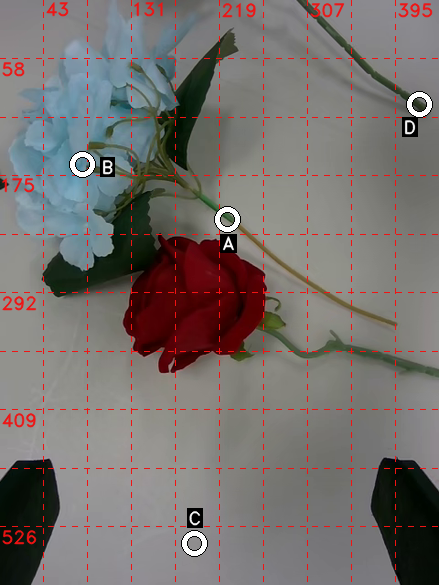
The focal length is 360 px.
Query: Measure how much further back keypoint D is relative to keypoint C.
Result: Estimated 10.7 centimeters.
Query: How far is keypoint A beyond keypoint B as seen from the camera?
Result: Just about 8.4 centimeters.
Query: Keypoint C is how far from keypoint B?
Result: Close to 23.1 centimeters.
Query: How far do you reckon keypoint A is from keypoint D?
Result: Best guess: 21.8 centimeters.
